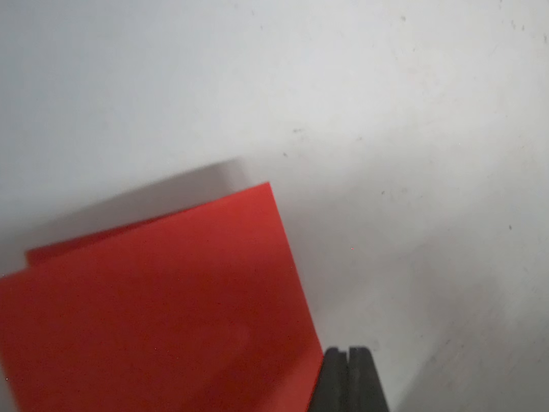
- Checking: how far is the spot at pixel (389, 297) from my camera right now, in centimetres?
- 14.7 cm.
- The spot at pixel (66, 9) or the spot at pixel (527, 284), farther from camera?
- The spot at pixel (527, 284).
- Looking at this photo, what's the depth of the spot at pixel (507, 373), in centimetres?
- 16.3 cm.
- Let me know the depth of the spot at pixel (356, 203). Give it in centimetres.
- 14.9 cm.
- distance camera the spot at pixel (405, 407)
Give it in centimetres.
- 13.9 cm.
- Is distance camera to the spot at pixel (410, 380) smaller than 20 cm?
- Yes.
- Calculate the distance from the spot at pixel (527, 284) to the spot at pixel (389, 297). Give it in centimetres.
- 10.8 cm.
